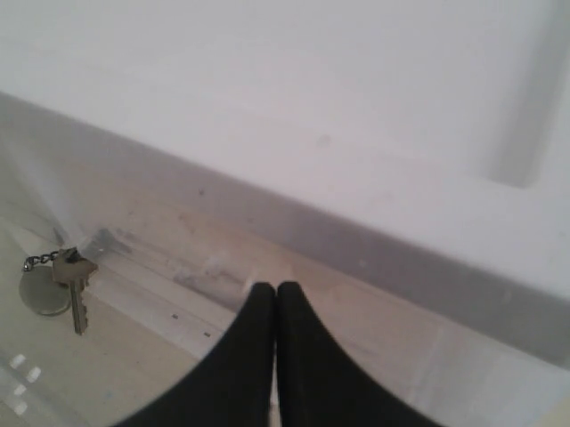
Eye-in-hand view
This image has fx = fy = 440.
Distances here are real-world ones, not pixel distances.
distance from the spot at (36, 157) to the spot at (135, 168) is roughly 85 mm
The camera sees the spot at (135, 168) at a depth of 110 mm.
From the viewpoint of this photo, the spot at (36, 157) is 171 mm away.
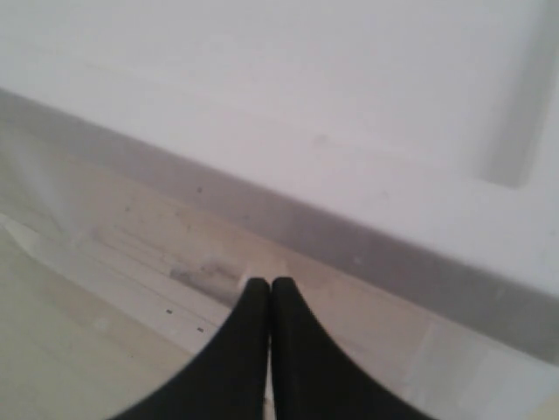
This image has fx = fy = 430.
distance from the spot at (264, 300) to the spot at (286, 313) is roughly 8 mm
The camera sees the spot at (353, 262) at a depth of 87 mm.
From the viewpoint of this photo, the spot at (244, 379) is 69 mm away.
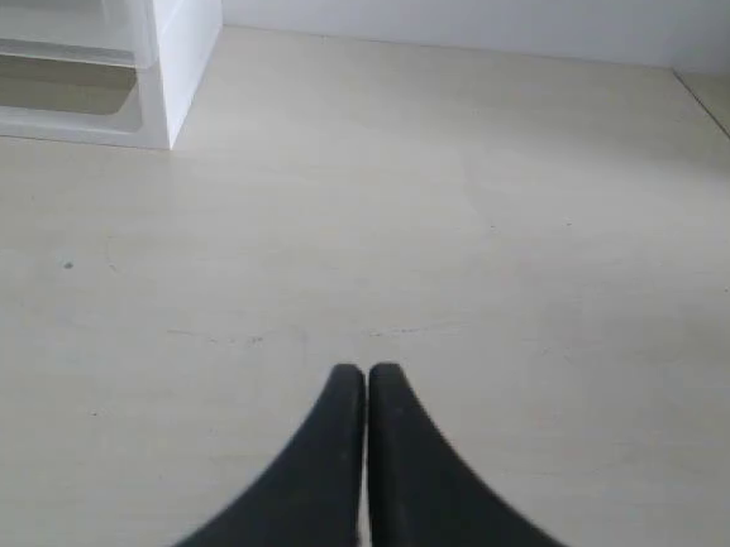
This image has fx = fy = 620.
distance from the spot at (550, 438) to the spot at (216, 344) is roughly 174 mm
The camera sees the spot at (550, 438) at a depth of 308 mm.
From the viewpoint of this photo, the spot at (399, 414) is 96 mm away.
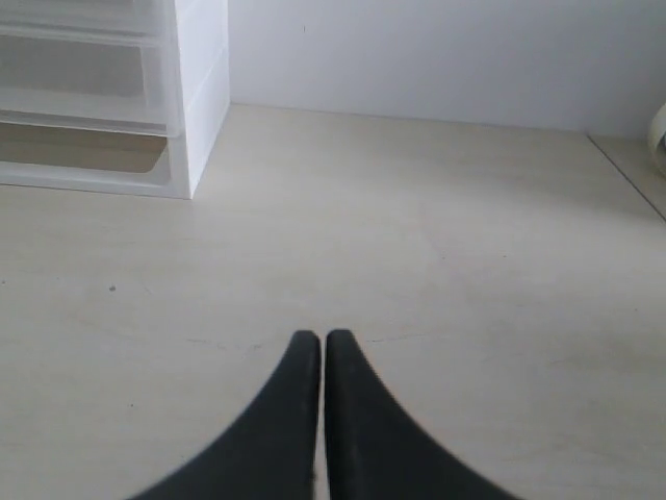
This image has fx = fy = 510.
distance from the spot at (544, 86) to the spot at (444, 327) is roughly 443 mm
The camera sees the spot at (501, 184) at a depth of 570 mm.
From the viewpoint of this photo, the spot at (67, 97) is 430 mm away.
